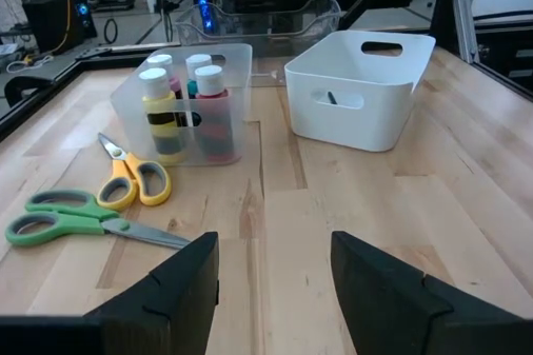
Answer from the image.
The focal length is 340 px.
To grasp the yellow-handled scissors @ (131, 172), the jaws have to slide left.
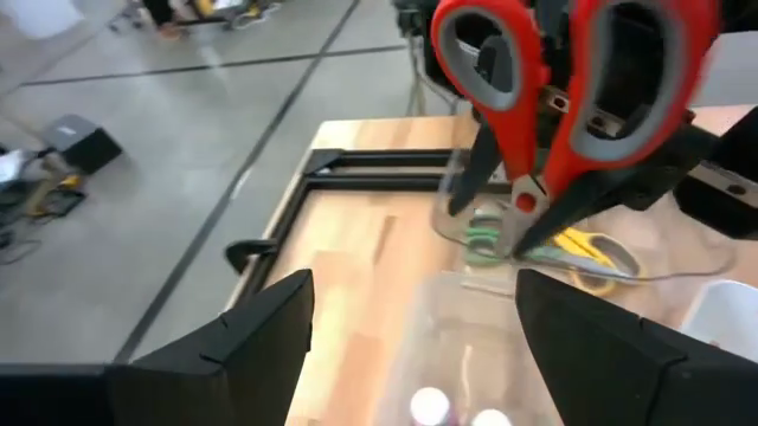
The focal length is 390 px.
To grasp the red scissors, the jaws have to slide right.
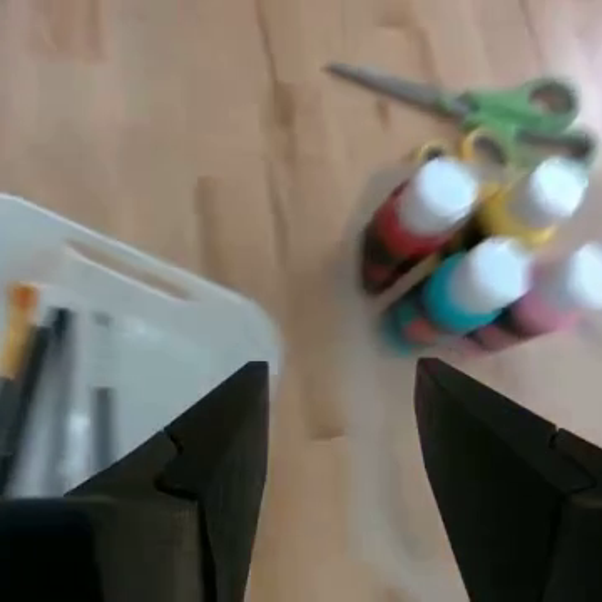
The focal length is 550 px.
To grasp the scissor blade, the jaws have to slide right.
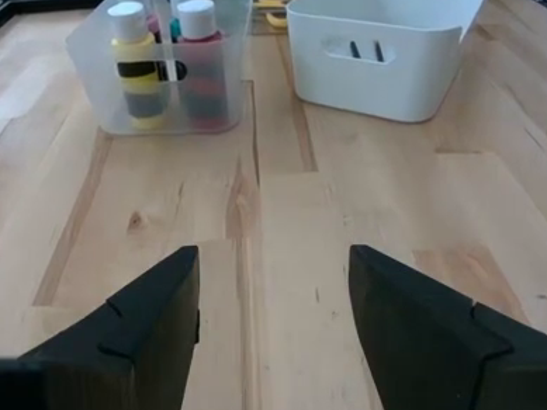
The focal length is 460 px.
To grasp the smooth white plastic bin @ (338, 77), the jaws have to slide right.
